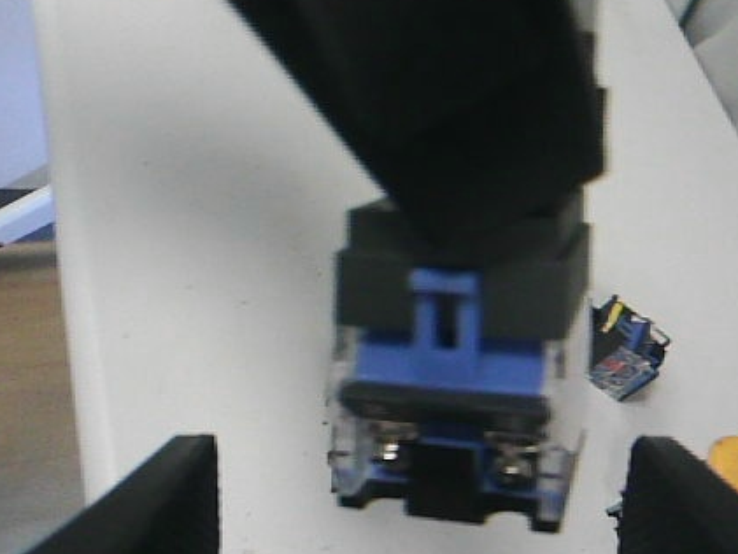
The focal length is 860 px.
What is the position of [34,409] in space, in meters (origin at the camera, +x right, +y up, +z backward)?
(-0.403, -0.160, -1.074)

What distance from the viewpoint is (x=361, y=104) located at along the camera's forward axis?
79mm

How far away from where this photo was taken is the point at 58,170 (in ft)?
1.32

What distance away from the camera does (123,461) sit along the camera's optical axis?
34.2 cm

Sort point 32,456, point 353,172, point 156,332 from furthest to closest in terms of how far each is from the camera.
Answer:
point 32,456 > point 353,172 > point 156,332

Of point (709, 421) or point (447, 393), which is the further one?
point (709, 421)

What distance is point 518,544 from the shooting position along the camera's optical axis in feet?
1.27

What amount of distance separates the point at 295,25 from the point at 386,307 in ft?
0.12

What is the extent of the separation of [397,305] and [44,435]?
105.3cm

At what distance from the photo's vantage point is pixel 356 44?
7.6 centimetres

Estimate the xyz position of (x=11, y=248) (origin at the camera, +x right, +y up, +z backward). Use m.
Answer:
(-0.466, 0.037, -1.169)

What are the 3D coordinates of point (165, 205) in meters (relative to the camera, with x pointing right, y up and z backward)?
(-0.095, 0.033, -0.411)

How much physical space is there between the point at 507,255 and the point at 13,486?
1.05 meters

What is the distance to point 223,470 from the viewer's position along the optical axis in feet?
1.16

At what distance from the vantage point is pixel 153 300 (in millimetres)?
383

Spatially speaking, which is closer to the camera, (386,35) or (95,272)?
(386,35)

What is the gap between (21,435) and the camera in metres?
1.05

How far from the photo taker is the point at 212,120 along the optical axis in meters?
0.45

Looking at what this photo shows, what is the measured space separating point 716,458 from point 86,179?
0.30 metres

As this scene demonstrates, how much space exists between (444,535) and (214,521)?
0.28 m

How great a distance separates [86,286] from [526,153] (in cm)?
31.9

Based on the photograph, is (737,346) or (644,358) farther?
(737,346)

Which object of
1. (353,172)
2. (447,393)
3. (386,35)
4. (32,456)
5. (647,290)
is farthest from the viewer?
(32,456)
